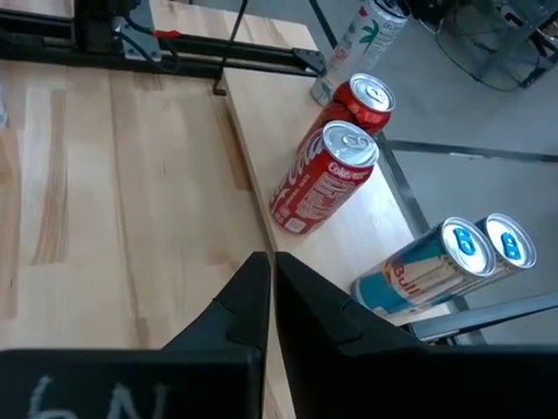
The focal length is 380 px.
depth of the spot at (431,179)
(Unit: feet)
7.0
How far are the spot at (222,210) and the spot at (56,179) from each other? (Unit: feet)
0.6
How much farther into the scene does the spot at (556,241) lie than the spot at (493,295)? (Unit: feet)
1.4
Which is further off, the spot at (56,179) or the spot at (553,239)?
spot at (553,239)
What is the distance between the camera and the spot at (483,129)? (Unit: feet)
8.7
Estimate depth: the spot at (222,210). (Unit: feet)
1.5
